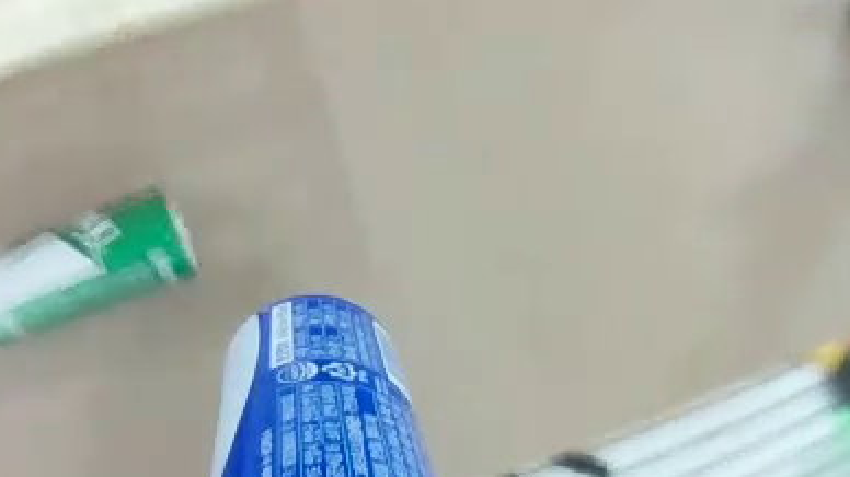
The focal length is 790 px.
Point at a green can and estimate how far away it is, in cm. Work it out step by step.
Pixel: (128, 248)
Endpoints: (60, 228), (91, 312)
Apparent size = sqrt((91 - 60)**2 + (312 - 228)**2) = 90 px
Physical size ~ 5.1 cm
Distance = focal length * physical size / apparent size = 790 * 5.1 / 90 = 44.8 cm
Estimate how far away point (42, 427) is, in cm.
48.8
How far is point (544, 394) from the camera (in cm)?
52.4
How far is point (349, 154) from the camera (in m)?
0.49
